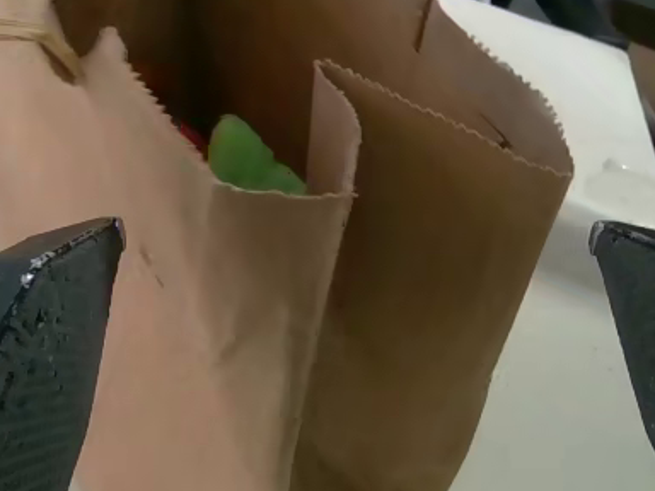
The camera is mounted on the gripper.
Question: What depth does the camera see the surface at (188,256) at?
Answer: 113 mm

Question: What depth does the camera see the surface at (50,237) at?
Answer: 84 mm

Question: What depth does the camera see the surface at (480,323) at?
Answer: 143 mm

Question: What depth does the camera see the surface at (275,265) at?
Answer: 100 mm

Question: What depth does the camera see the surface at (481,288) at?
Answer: 136 mm

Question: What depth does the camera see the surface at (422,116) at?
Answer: 114 mm

